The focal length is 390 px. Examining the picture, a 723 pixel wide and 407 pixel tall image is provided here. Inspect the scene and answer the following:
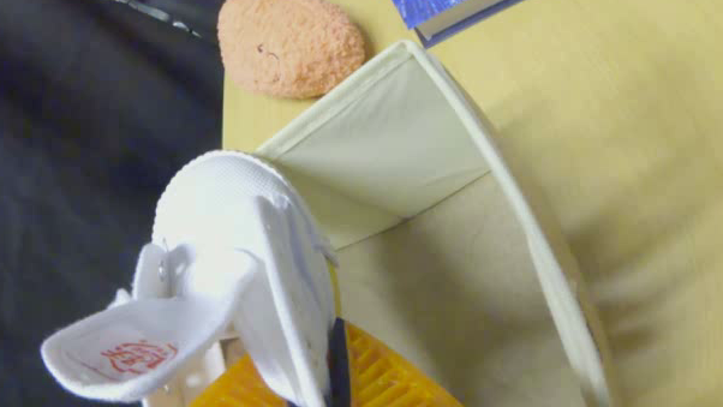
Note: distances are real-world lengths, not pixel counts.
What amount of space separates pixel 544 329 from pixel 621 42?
10.31 inches

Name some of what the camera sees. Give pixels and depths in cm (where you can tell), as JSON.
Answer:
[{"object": "beige fabric box", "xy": [431, 240], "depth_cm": 29.5}, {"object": "yellow wooden table", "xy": [695, 167]}]

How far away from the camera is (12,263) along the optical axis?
33.0cm

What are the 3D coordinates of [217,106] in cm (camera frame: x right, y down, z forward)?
(-29.2, -22.8, 74.7)

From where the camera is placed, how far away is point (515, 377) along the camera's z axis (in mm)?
230

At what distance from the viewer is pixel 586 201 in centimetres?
24.6

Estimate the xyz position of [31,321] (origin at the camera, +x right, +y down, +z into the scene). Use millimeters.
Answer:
(-384, 172, 327)

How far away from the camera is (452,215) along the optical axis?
291 millimetres

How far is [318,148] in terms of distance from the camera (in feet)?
0.637

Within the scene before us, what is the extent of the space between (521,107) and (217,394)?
298 millimetres

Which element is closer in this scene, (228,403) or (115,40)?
(228,403)

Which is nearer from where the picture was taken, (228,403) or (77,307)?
(228,403)

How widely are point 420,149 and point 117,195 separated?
0.474 meters

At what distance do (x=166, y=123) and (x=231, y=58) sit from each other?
30.0 cm

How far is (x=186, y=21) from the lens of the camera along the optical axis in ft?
2.144

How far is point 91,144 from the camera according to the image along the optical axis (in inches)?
18.95

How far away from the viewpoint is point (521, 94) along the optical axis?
0.292 metres

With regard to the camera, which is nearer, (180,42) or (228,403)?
(228,403)
